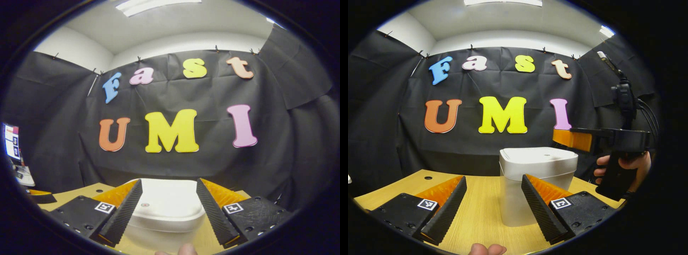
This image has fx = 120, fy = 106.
**camera to the spot at pixel [440, 58] distance pls
In centimetres, please.**
69.5 centimeters.

**Next, the distance between the bin at [540, 163] and the spot at pixel [434, 108]. In centimetres, please.**
78.3 centimeters.

**Distance of the bin at [540, 163] from the lens, in centimetres?**
20.3 centimeters.

**How long would a straight line from the spot at pixel [468, 68] to the spot at pixel [440, 58] be, in centimetres?**
39.0 centimeters.

**the depth at the spot at pixel [445, 156], in centimetres?**
58.6 centimeters.

**Not the pixel distance, the real one: how far is the spot at pixel [435, 173] from the spot at pixel [556, 201], in centimetres?**
75.1 centimeters.

**Tell me how far into the scene the spot at pixel [435, 173] sits, measured from the camera. In centimetres, please.**
51.6 centimeters.

